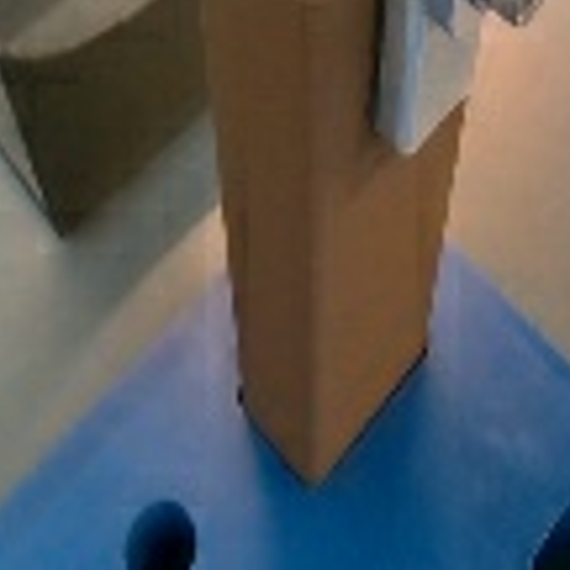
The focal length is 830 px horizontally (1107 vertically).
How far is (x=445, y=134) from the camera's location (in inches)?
6.91

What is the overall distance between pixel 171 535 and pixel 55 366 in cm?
8.5

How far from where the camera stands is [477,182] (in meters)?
0.323

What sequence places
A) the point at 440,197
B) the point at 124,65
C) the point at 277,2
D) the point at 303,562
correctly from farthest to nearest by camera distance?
1. the point at 124,65
2. the point at 303,562
3. the point at 440,197
4. the point at 277,2

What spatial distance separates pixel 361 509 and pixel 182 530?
5.0 centimetres

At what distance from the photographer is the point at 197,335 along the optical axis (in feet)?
0.819

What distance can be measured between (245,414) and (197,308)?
0.030m

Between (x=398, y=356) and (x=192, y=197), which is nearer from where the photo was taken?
(x=398, y=356)

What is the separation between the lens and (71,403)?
293mm

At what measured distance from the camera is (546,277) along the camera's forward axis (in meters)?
0.304

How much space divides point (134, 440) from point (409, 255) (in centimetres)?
9.2

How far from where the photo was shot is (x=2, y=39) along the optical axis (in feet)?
1.157

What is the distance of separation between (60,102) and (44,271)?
0.054 meters

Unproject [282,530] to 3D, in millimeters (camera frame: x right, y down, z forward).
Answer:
(0, 49, 225)

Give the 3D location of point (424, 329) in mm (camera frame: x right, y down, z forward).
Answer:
(39, 9, 230)

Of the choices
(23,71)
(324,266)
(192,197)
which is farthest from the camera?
(192,197)

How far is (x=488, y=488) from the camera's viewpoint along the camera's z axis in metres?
0.226

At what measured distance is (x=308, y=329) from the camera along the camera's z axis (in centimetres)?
18.0

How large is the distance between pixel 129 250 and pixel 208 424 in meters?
0.095

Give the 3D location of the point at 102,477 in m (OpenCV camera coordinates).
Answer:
(-0.050, 0.040, 0.235)

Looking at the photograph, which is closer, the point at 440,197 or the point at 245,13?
the point at 245,13

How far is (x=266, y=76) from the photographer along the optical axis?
0.142 meters

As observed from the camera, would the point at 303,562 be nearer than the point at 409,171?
No
